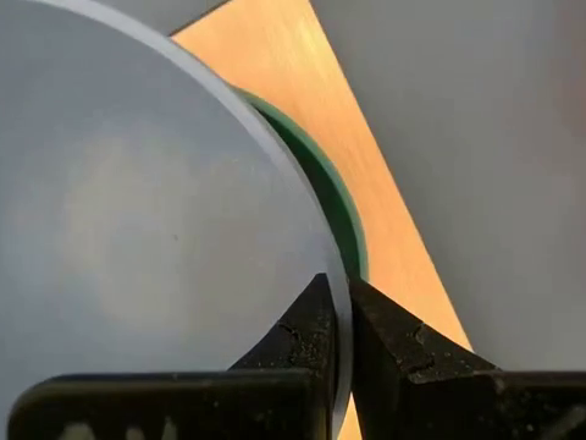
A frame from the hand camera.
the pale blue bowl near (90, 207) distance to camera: 13 cm
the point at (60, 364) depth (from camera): 14 cm
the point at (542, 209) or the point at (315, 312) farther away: the point at (542, 209)
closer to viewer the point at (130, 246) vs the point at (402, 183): the point at (130, 246)
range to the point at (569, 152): 22 cm
